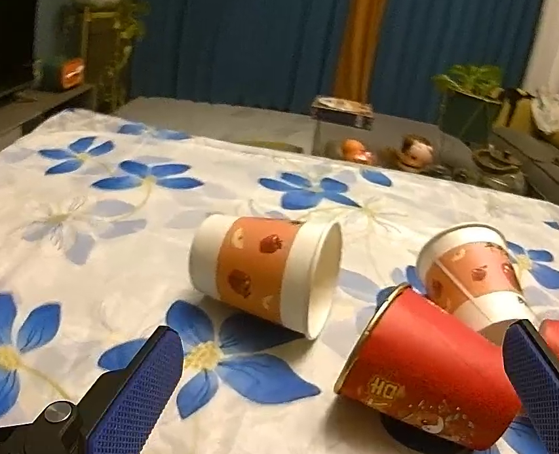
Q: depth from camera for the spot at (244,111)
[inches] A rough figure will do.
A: around 121 inches
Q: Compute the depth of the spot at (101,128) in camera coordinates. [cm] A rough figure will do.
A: around 51 centimetres
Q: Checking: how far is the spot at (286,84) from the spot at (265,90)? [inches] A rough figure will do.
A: around 7 inches
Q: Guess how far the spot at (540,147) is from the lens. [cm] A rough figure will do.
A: around 192 centimetres
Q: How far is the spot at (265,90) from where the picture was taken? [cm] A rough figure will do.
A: around 310 centimetres
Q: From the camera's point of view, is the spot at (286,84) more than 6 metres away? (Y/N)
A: N
